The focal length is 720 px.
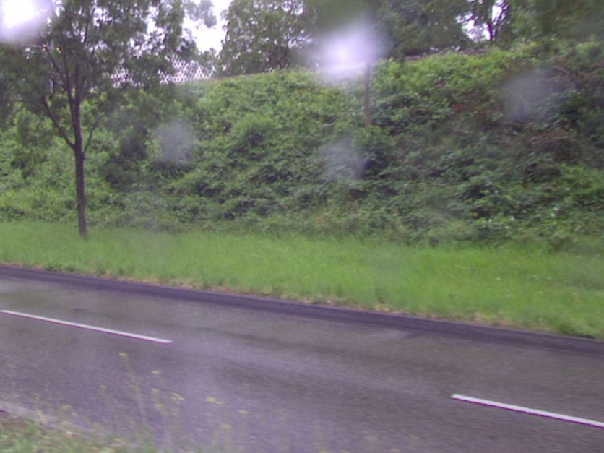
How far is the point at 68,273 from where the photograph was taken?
13086 millimetres

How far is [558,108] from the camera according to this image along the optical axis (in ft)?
66.6

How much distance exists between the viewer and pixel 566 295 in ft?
34.9

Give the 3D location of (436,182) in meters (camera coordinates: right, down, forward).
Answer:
(3.35, -1.14, 19.68)

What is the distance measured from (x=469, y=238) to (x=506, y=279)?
3.88m

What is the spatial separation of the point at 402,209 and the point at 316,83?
34.2ft

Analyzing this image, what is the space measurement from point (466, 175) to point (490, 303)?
10032 mm

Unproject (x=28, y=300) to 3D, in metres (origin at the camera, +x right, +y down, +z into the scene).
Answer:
(-5.42, 1.49, 13.77)

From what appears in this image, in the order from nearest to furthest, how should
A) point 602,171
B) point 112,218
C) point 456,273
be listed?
point 456,273 < point 602,171 < point 112,218

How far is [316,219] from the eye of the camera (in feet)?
60.0

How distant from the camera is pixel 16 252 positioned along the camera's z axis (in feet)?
48.6

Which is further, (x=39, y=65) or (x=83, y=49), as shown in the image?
(x=39, y=65)

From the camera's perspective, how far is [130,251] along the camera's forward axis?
51.3 ft

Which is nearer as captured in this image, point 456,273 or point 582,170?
point 456,273

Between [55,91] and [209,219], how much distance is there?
560 centimetres

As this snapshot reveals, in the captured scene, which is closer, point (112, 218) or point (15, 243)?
point (15, 243)

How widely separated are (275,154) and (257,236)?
622 centimetres

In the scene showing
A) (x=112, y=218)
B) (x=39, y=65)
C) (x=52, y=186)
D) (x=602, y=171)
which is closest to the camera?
(x=602, y=171)

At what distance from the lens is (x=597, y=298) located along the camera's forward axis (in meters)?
10.5

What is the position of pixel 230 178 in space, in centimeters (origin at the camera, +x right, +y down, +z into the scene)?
(-230, -146, 2297)

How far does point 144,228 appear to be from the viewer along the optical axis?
20466 millimetres

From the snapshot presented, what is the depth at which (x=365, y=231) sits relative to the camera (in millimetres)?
17402

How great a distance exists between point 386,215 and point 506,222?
2.66 m
